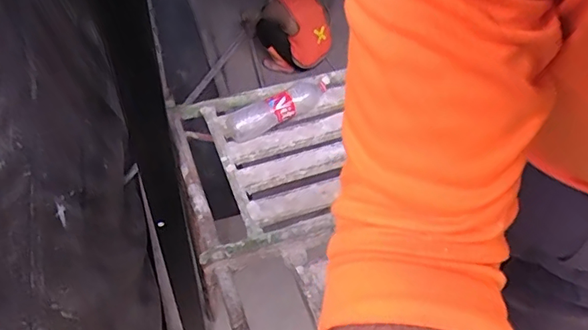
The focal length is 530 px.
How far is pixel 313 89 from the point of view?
1.53 m

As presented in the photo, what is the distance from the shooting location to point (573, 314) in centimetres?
65.7

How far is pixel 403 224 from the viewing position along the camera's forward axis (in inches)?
10.83

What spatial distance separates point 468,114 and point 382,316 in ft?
0.34

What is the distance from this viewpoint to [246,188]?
4.600ft

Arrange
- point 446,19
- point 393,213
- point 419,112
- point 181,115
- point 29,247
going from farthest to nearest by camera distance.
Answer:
point 181,115 > point 29,247 > point 393,213 > point 419,112 > point 446,19

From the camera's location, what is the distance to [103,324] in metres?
1.61

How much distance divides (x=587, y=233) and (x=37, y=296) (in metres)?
1.08

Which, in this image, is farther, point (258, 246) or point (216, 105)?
point (216, 105)

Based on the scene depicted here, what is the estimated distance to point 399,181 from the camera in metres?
0.26

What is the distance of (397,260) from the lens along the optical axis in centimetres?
27.3

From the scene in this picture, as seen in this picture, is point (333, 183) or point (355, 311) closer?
point (355, 311)

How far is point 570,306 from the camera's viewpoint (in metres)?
0.66

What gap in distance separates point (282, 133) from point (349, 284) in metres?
1.23

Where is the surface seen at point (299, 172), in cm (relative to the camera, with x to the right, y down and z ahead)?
(1.4, 1.9, 142.3)

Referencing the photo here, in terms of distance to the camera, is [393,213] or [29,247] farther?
[29,247]

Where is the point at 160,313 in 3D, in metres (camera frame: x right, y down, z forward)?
(-0.691, 0.771, 2.739)

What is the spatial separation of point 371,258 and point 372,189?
0.119 ft

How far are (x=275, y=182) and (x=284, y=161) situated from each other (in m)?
0.06

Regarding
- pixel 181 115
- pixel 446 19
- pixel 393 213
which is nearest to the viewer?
pixel 446 19

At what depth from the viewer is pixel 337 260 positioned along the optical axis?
29.0 cm

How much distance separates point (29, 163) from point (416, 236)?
46.65 inches

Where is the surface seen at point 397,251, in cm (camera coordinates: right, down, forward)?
(5.4, 4.5, 27.4)
